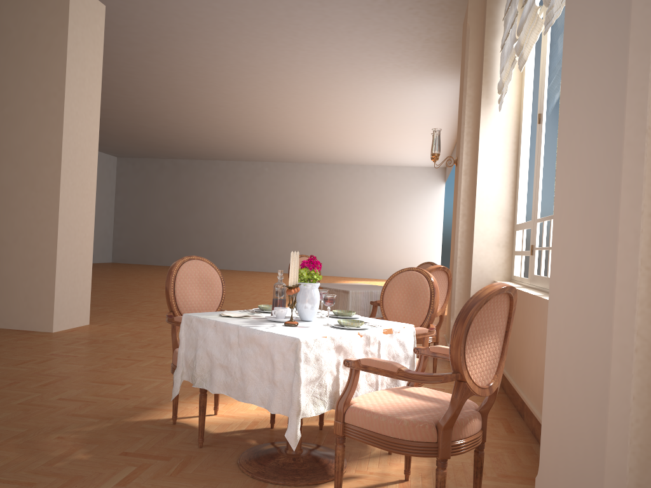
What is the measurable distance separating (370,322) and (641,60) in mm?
1772

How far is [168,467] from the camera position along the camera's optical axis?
2.51 meters

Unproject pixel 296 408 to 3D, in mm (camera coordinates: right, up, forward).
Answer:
(-107, -582, 2084)

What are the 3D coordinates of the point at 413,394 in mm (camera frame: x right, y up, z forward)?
(365, -595, 2337)

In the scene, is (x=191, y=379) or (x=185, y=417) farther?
(x=185, y=417)

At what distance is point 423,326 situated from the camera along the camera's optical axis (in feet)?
10.5

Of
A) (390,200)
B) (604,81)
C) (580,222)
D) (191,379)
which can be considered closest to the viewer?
(604,81)

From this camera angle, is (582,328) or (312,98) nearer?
(582,328)

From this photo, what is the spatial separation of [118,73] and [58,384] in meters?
7.98

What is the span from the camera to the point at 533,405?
3290 millimetres

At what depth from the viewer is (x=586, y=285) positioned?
1291mm

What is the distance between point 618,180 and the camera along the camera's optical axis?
3.68ft

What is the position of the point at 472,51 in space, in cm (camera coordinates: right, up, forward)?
(140, 189, 535)

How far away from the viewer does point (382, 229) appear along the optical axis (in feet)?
65.1

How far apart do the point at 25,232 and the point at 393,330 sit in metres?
4.74

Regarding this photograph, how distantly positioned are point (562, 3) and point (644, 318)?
8.06 ft

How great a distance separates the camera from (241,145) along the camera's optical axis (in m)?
17.2

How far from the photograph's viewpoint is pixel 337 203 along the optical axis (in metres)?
20.1

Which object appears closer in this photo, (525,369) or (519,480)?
(519,480)

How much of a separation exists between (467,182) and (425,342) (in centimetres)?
258

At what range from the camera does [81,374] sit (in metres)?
4.10

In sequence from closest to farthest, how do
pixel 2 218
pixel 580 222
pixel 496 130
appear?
1. pixel 580 222
2. pixel 496 130
3. pixel 2 218

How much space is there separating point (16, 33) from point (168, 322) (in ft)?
14.9
